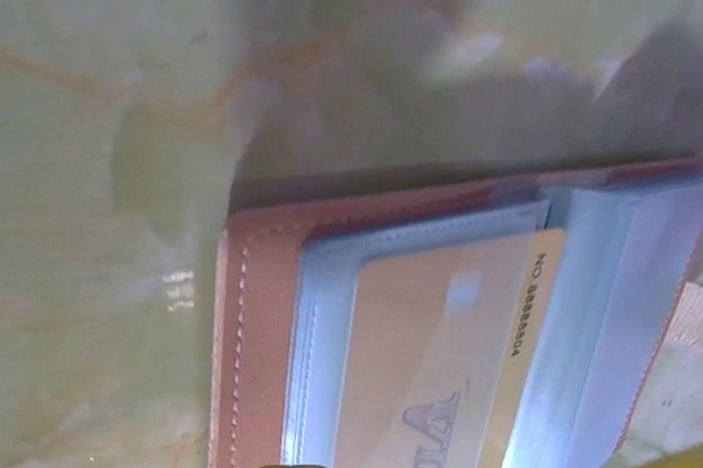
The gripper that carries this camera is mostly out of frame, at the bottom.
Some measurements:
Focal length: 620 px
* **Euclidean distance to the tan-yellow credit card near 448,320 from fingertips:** 44 mm
